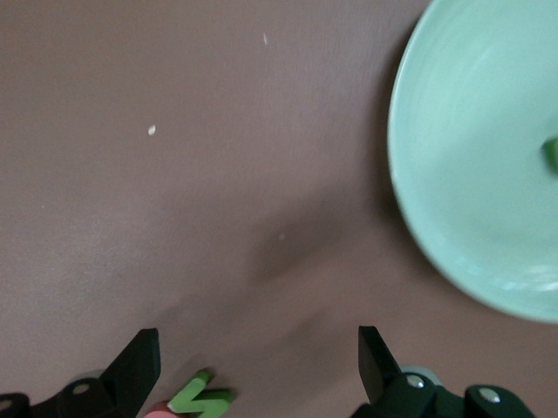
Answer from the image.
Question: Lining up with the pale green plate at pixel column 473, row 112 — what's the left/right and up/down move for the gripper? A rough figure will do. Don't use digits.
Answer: right by one hundred sixteen millimetres, then up by one hundred ten millimetres

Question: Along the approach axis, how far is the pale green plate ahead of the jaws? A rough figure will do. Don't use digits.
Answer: thirty millimetres

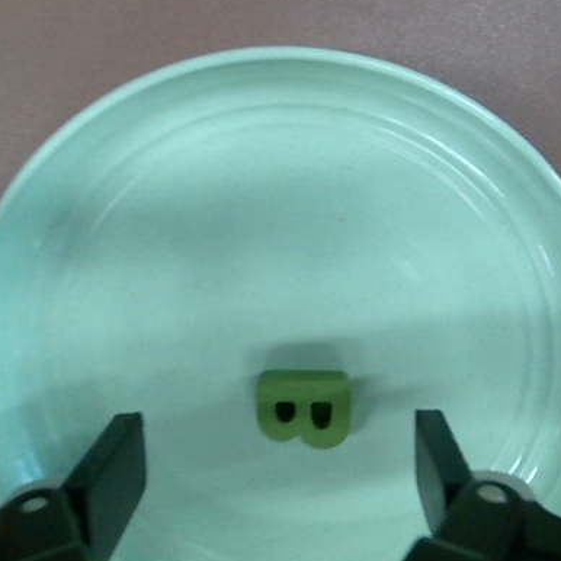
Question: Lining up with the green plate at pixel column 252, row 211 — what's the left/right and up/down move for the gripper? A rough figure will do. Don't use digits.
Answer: left by nine millimetres, then up by sixty-two millimetres

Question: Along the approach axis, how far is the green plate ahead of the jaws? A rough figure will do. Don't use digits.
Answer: twenty-three millimetres

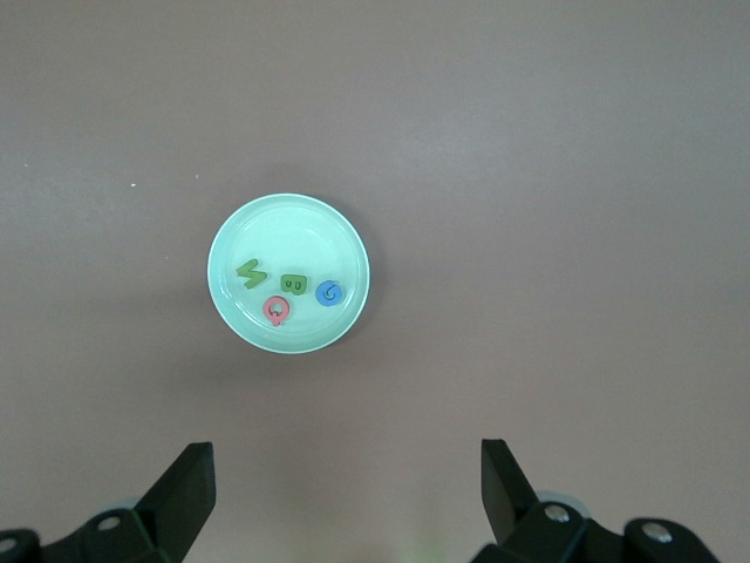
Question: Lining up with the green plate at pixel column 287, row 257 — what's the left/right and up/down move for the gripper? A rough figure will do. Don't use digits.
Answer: left by ninety-eight millimetres, then up by forty-five millimetres

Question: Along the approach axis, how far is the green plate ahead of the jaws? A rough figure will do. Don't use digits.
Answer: four hundred seventeen millimetres

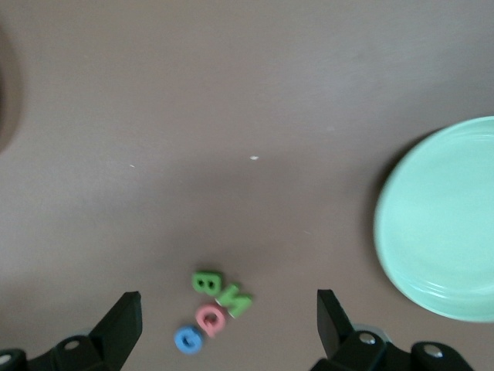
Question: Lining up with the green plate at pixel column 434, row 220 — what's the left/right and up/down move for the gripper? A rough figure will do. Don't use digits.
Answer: right by two hundred one millimetres, then up by nine millimetres

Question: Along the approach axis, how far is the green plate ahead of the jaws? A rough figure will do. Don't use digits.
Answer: one hundred thirty-seven millimetres

